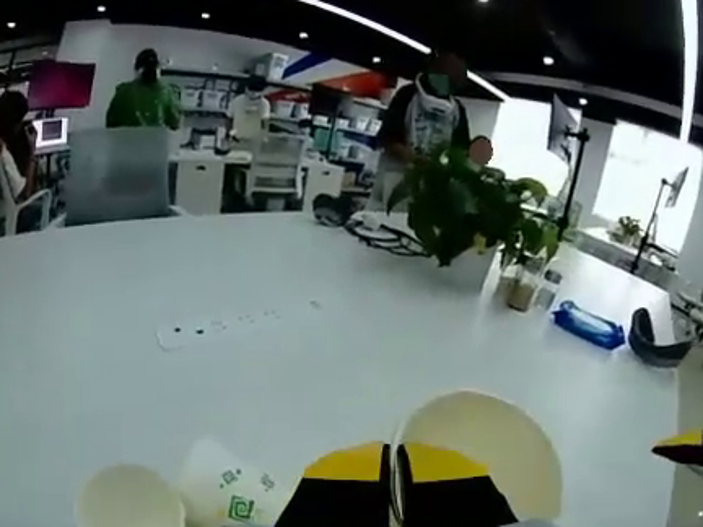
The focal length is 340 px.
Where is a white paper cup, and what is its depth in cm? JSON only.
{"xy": [228, 493], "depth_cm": 16.9}
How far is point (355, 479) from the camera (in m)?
0.083
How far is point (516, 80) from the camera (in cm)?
462.7
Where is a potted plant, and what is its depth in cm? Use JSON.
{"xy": [467, 212], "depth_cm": 62.9}
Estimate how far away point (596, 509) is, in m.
0.250
